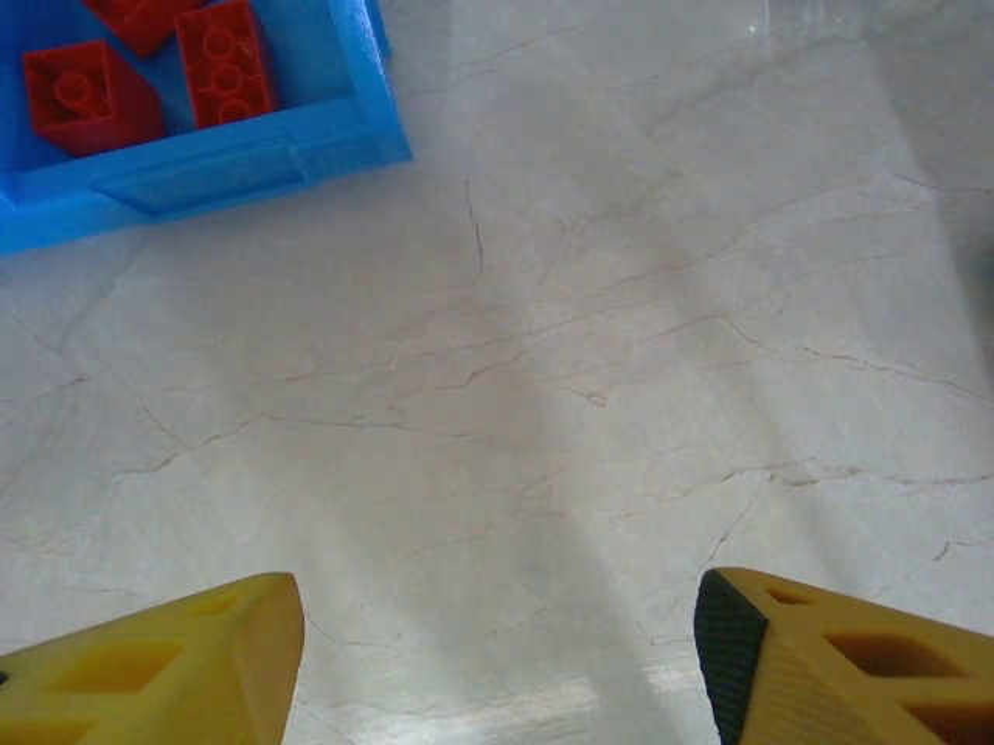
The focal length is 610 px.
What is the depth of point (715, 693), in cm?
8.7
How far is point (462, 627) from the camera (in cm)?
25.3
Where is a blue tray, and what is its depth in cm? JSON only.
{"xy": [336, 128], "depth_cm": 21.5}
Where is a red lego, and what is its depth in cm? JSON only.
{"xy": [95, 107], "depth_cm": 23.5}
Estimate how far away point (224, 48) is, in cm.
25.8
